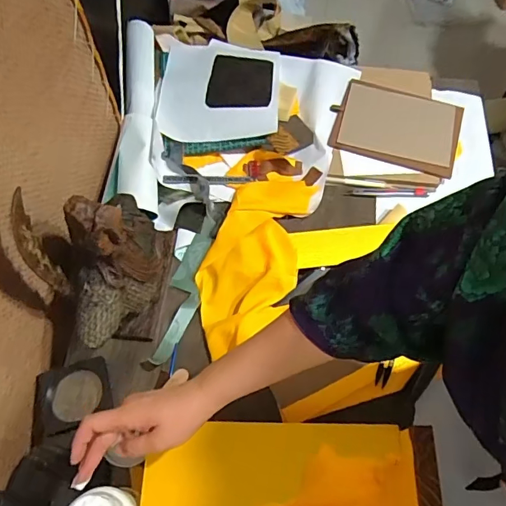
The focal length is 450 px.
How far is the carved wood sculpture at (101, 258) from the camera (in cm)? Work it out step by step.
Opposite edges: (14, 243), (172, 243)
Actual size ≈ 21.4 cm
Size in the image = 172 - 14 = 158 px
Depth = focal length × actual size / size in the image = 450 × 21.4 / 158 = 60.9 cm
